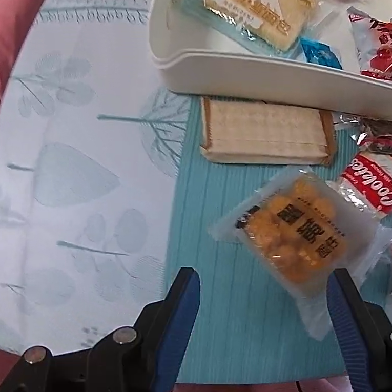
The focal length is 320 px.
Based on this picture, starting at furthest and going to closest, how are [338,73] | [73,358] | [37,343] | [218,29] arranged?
[218,29] > [37,343] > [338,73] > [73,358]

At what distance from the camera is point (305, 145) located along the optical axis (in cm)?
27.9

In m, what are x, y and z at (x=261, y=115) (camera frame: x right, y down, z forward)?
(0.059, -0.075, 0.282)

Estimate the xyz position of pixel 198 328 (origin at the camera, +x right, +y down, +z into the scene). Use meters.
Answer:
(-0.001, 0.117, 0.266)

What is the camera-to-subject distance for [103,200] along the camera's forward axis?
0.274m

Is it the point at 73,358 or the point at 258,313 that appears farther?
the point at 258,313

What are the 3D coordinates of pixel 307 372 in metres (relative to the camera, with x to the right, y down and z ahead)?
(0.103, 0.177, 0.266)

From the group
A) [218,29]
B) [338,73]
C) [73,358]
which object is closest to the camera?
[73,358]

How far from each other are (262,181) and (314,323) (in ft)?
0.442

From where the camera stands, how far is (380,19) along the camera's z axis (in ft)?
1.056

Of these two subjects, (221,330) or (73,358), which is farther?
(221,330)

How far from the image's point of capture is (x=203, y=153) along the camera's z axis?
0.911 feet

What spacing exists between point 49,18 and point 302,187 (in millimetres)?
339

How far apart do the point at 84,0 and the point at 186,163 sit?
0.781 feet

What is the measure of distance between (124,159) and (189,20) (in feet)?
0.530

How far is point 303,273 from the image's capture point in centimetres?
22.4

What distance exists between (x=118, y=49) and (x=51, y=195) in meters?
0.159

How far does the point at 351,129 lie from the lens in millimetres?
293

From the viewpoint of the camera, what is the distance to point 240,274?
0.900 ft

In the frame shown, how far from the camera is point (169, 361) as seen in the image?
82 millimetres

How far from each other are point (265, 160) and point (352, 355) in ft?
0.724

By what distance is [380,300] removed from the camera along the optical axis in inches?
11.03

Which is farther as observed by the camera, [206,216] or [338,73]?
[206,216]
